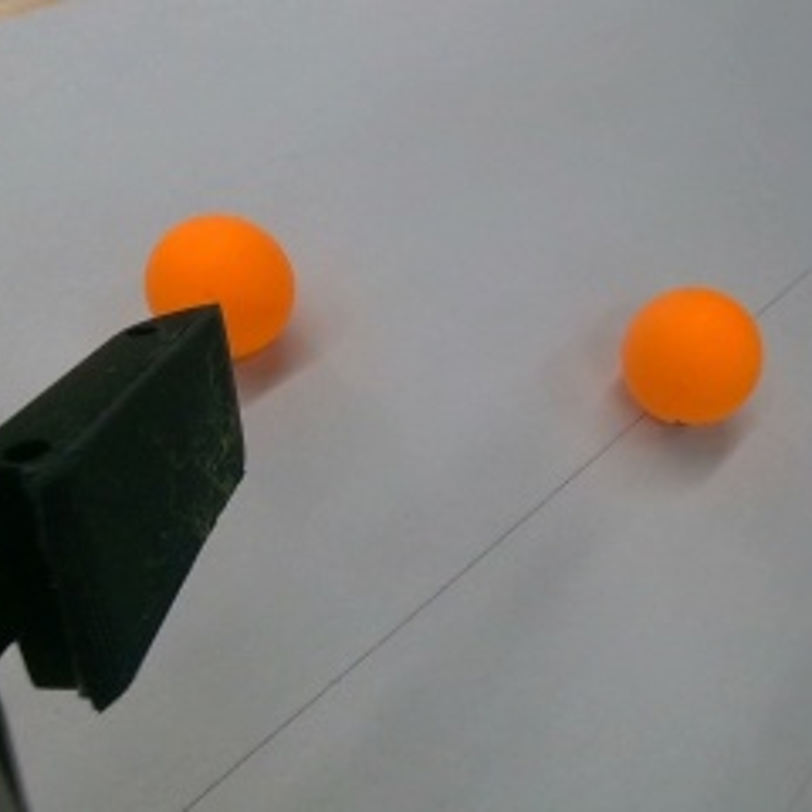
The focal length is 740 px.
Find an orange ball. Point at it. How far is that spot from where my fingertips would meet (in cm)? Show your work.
Where the fingertips would meet: pixel (536, 374), depth: about 10.8 cm
Orange ball: pixel (695, 340), depth: about 19.8 cm
Ahead = object depth - fingertip depth = 19.8 - 10.8 = 9.0 cm
Right of the fingertips: about 4.7 cm
Down from the fingertips: about -1.3 cm
Total distance = sqrt(ahead^2 + right^2 + down^2) = sqrt(9.0^2 + 4.7^2 + (-1.3)^2) = 10.2 cm
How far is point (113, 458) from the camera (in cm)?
7.0
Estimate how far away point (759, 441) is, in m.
0.226
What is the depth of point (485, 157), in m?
0.288
